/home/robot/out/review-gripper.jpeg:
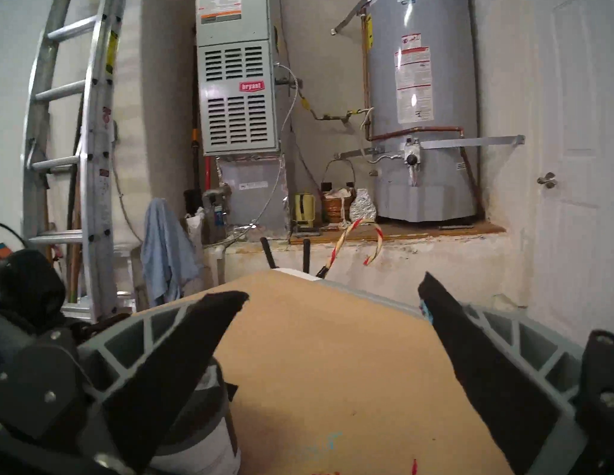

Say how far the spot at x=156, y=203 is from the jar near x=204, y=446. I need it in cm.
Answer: 114.8 centimeters
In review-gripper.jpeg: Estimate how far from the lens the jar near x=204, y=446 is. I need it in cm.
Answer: 13.8 centimeters
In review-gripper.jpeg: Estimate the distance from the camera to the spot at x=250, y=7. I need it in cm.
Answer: 120.2 centimeters
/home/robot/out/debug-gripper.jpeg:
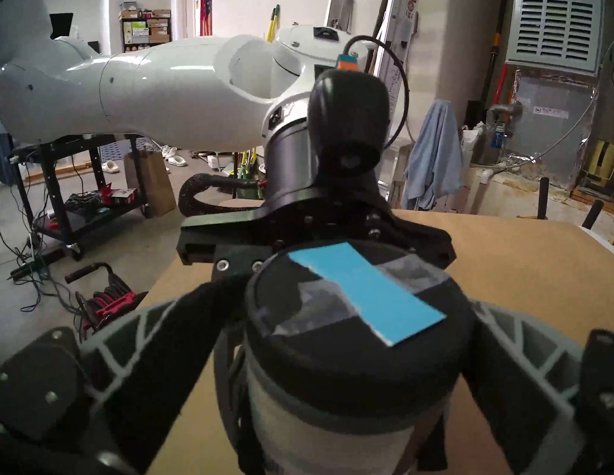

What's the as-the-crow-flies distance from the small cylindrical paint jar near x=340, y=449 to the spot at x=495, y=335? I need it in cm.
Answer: 5.2 centimeters
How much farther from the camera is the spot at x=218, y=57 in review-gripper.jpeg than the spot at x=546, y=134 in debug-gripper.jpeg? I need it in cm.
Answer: 20.4 centimeters
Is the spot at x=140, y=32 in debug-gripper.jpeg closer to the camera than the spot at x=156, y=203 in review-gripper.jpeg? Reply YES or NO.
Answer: NO
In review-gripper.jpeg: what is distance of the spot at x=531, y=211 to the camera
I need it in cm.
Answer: 120.7 centimeters
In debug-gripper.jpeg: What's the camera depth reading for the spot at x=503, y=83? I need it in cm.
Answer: 124.9 centimeters
